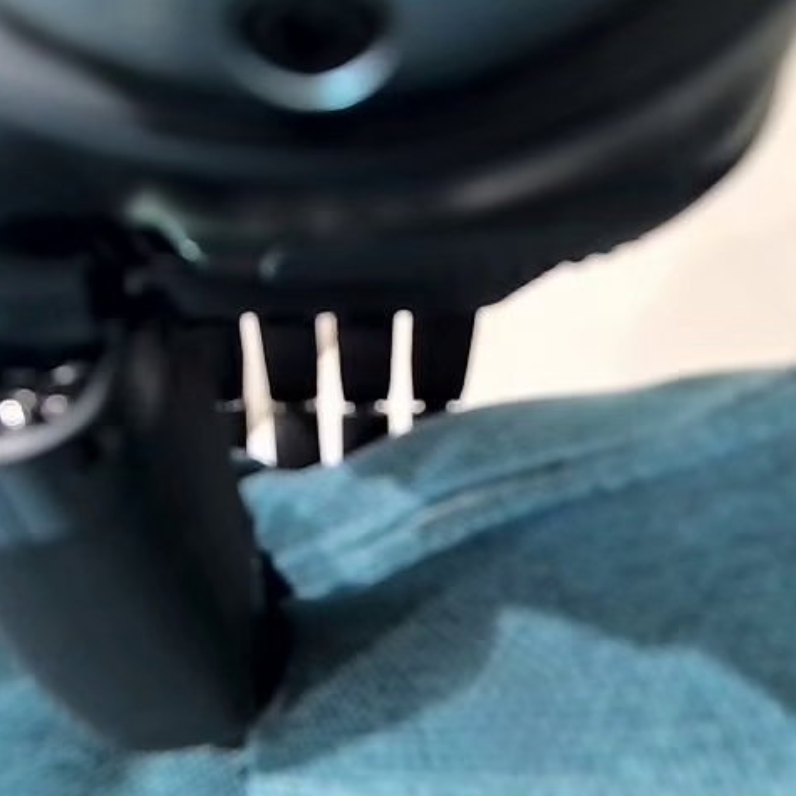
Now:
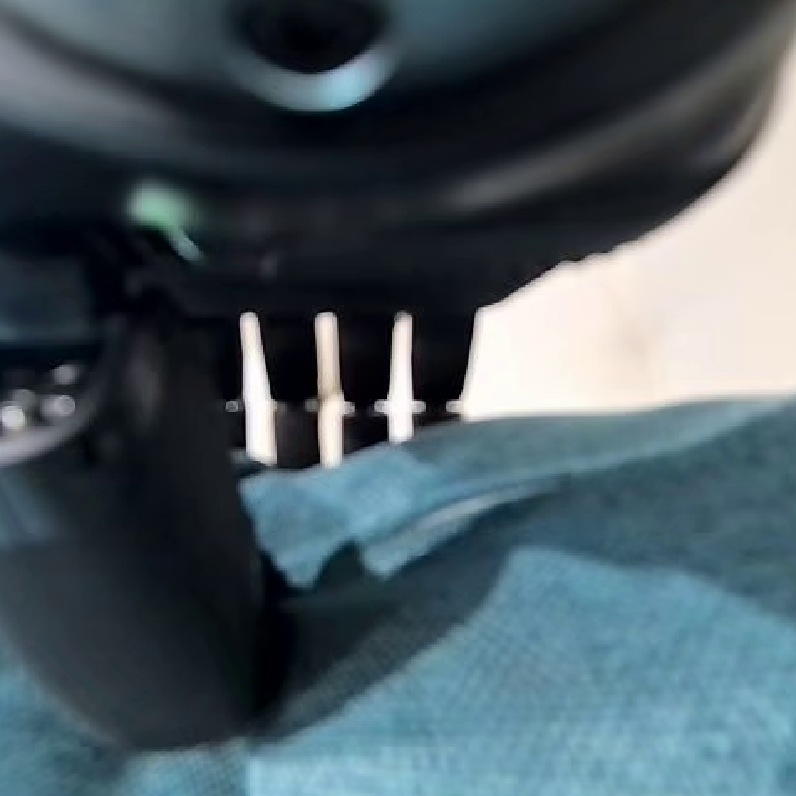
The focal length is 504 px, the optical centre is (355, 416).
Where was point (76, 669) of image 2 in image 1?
on the gripper
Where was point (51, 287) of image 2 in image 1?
on the gripper
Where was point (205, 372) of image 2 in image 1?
on the gripper
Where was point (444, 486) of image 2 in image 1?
moved
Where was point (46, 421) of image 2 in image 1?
on the gripper
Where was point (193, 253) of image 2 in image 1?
on the gripper
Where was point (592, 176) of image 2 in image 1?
on the gripper
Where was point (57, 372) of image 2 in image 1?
on the gripper
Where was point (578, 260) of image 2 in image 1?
on the gripper
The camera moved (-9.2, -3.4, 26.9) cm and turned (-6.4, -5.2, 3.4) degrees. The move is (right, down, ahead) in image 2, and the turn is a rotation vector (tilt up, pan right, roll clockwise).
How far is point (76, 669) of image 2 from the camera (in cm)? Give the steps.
Match in image 1: it moves with the camera, so can't triangulate
Depth ≈ 7.5 cm
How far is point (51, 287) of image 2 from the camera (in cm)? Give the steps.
Match in image 1: it moves with the camera, so can't triangulate
Depth ≈ 6.0 cm
